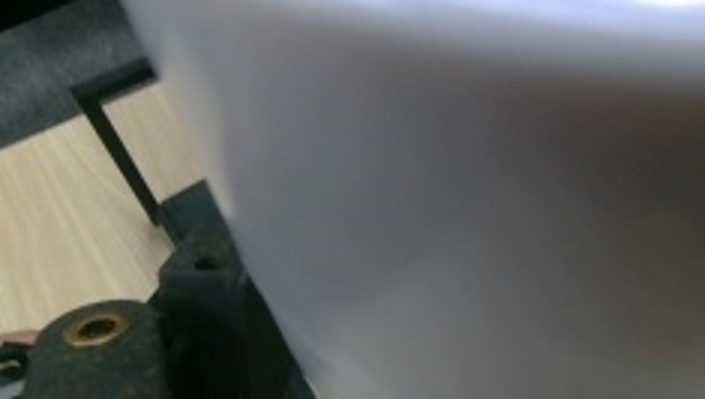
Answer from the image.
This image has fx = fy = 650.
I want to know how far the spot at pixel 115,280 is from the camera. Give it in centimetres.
46.6 centimetres
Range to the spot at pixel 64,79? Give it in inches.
58.5 inches
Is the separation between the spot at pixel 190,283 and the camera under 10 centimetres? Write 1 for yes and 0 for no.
1
